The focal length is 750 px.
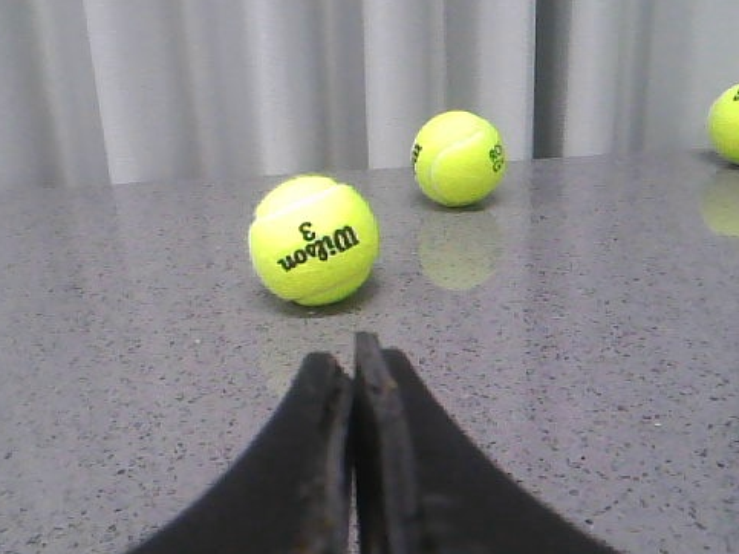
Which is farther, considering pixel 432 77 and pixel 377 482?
pixel 432 77

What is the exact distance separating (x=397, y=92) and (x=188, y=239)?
0.738 ft

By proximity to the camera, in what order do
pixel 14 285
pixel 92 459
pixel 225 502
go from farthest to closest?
pixel 14 285 > pixel 92 459 > pixel 225 502

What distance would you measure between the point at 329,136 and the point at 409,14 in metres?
0.125

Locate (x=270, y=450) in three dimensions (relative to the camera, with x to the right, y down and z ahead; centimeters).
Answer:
(-1.1, 1.9, 8.4)

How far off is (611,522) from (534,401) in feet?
0.225

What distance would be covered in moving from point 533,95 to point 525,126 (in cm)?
2.7

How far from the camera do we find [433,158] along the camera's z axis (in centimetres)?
49.3

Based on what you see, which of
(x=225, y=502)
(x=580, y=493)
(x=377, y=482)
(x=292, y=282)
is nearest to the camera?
(x=225, y=502)

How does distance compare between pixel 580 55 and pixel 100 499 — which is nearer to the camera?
pixel 100 499

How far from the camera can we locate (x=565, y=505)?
0.248 m

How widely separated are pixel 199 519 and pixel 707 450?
0.802 feet

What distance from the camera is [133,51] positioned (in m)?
0.604

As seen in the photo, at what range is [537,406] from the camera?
30.0 cm

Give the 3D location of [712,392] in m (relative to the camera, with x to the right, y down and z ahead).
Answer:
(0.134, 0.045, 0.305)

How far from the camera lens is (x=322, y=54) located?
0.627 meters

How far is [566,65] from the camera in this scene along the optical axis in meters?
0.630

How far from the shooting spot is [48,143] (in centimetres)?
64.9

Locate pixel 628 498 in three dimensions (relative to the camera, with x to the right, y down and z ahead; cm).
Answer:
(8.2, 7.0, 25.0)

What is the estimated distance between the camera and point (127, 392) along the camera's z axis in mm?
322

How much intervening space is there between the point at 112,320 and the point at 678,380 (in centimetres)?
26.8

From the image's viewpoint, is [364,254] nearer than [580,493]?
No

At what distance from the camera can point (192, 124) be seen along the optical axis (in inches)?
25.57
